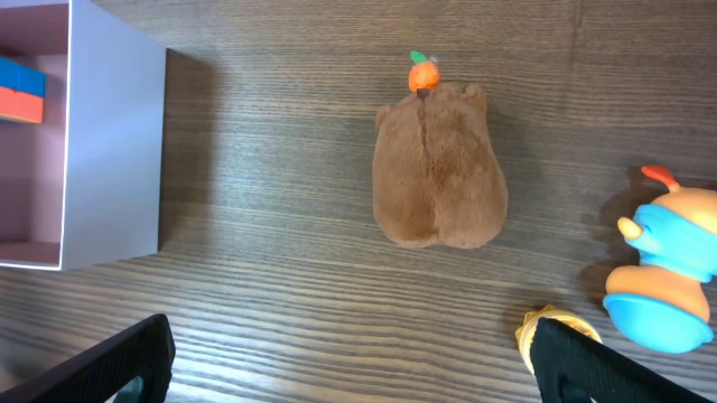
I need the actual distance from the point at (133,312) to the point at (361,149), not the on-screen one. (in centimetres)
Estimated: 26.0 centimeters.
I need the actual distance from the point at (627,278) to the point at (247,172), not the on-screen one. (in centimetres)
Estimated: 29.5 centimeters.
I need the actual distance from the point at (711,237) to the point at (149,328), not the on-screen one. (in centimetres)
Estimated: 28.3 centimeters.
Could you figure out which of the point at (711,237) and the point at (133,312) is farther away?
Looks like the point at (133,312).
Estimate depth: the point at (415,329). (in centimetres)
Around 28.7 centimeters.
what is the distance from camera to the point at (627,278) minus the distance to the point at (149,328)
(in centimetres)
I'd say 15.4 centimeters.
